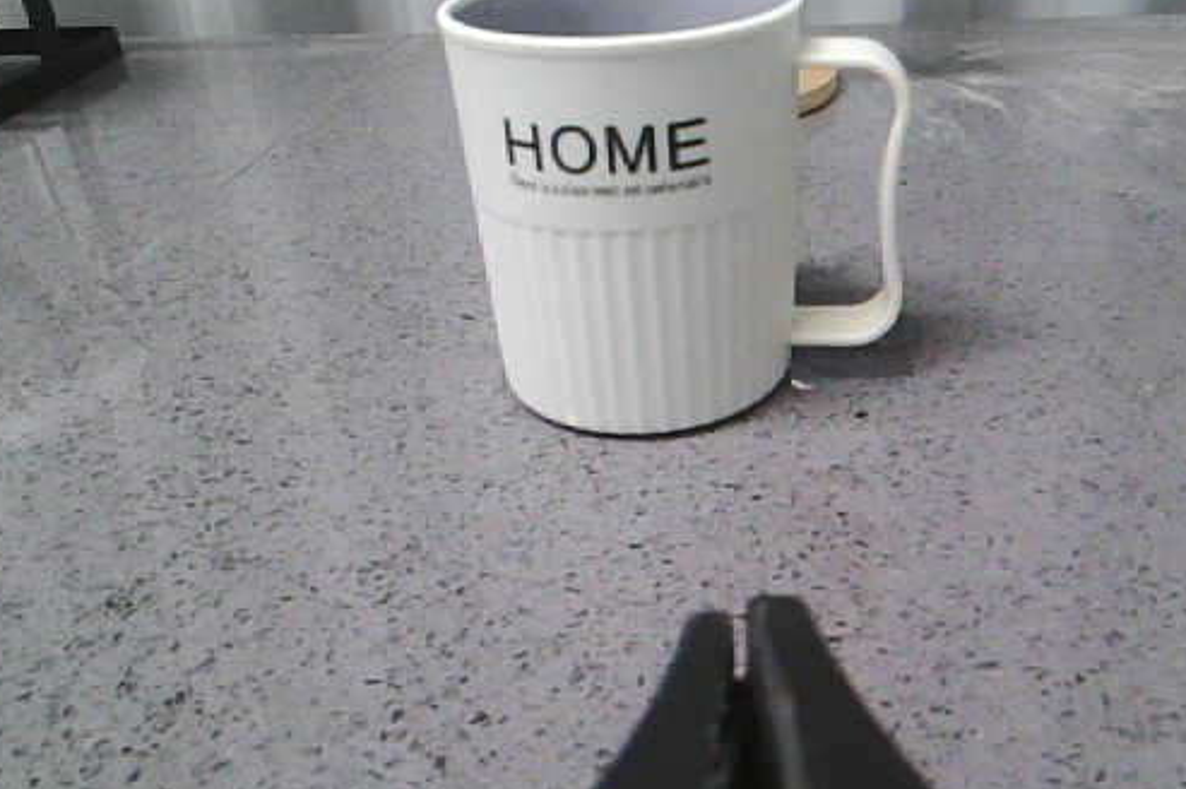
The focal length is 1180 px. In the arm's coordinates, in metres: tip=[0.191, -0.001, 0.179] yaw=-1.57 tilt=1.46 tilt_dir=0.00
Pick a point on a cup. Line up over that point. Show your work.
Cup: at (636, 208)
Where the gripper would land: below the picture
Gap right in the picture ≈ -0.023 m
Gap up in the picture ≈ 0.157 m
Picture right, in the arm's axes = (cos(yaw), sin(yaw)) = (cos(-1.57), sin(-1.57)) = (0.001, -1.000)
Picture up, in the arm's axes = (-sin(yaw), cos(yaw)) = (1.000, 0.001)
Move = gap right · picture right + gap up · picture up = -0.023 · (0.001, -1.000) + 0.157 · (1.000, 0.001) = (0.157, 0.023) m
Target = tip + move = (0.191, -0.001) + (0.157, 0.023) = (0.348, 0.022) m
Length of the move = √(0.157² + 0.023²) = 0.159 m
Lined up before moving (within 0.02 m)? 0.159 ≥ 0.02, so no
